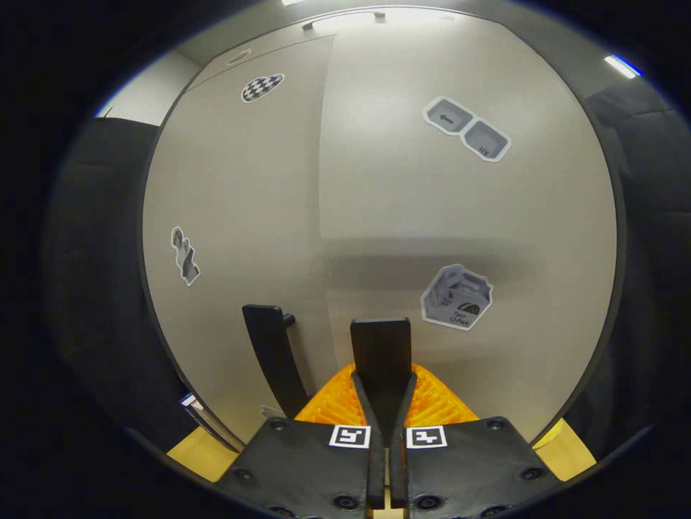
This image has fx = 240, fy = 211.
the point at x=534, y=161 distance from lens (centimeters) = 10.4
the point at x=231, y=134 depth from viewpoint (centimeters) = 15.5
the point at x=503, y=406 → the point at x=461, y=292 length (centimeters) = 13.2
distance the point at x=302, y=417 to the point at x=534, y=161 (centimeters) = 21.2
closer to viewer the point at x=302, y=417 vs the point at x=503, y=406 = point at x=302, y=417
